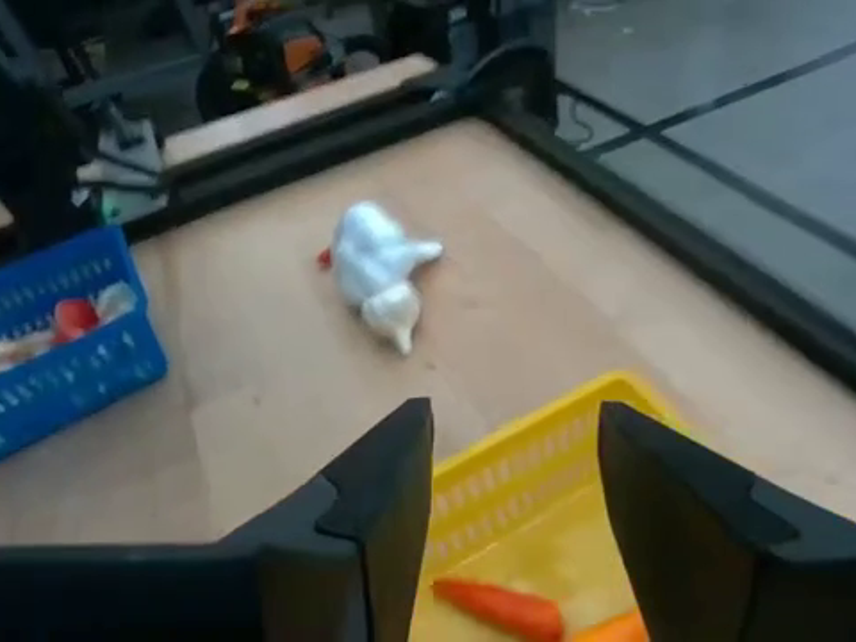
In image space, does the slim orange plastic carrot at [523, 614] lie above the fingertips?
no
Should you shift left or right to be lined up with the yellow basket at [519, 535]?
right
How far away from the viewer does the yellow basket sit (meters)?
about 0.249 m
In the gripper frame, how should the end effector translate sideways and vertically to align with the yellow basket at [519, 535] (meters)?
right by 0.014 m and down by 0.117 m
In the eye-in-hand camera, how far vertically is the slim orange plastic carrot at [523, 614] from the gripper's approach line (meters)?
down by 0.126 m
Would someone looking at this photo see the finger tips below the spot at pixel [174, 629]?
no
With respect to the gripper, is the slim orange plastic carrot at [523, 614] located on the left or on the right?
right
